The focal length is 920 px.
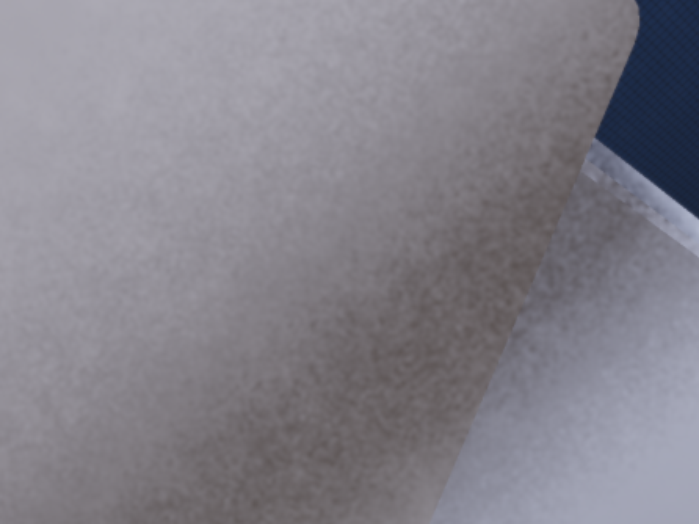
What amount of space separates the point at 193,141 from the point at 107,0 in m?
0.027

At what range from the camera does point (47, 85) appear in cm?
13.1

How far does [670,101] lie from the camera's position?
1157 mm

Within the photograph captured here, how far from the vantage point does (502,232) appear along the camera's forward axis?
183 millimetres

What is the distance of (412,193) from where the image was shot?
0.168m

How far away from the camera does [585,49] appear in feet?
0.514

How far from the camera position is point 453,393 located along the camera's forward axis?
8.54 inches

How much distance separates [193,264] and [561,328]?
0.093m

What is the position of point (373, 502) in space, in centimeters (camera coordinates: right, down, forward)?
(0.6, 6.4, 24.2)

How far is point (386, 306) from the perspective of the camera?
18.7cm

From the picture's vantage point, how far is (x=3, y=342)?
162 mm

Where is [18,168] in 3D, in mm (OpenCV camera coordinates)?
(-50, -14, 138)

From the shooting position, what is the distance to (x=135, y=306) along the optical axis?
16.6cm

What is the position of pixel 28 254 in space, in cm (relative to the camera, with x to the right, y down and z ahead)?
(-5.3, -0.1, 15.0)
